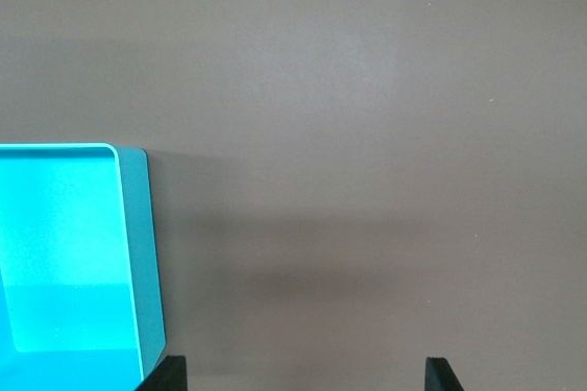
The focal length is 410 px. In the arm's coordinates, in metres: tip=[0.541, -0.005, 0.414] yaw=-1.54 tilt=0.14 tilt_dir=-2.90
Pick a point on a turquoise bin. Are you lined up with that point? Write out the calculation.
Turquoise bin: at (143, 271)
Going straight down, the gripper lands at: (317, 191)
Gap right in the image ≈ -0.232 m
Gap up in the image ≈ -0.092 m
Image right, in the arm's axes = (cos(yaw), sin(yaw)) = (cos(-1.54), sin(-1.54)) = (0.031, -1.000)
Image up, in the arm's axes = (-sin(yaw), cos(yaw)) = (1.000, 0.031)
Move = gap right × image right + gap up × image up = -0.232 × (0.031, -1.000) + (-0.092) × (1.000, 0.031) = (-0.099, 0.229) m
Target = tip + move = (0.541, -0.005) + (-0.099, 0.229) = (0.442, 0.224) m
Length of the move = √((-0.099)² + 0.229²) = 0.249 m
Lined up (within 0.02 m)? 0.249 ≥ 0.02, so no
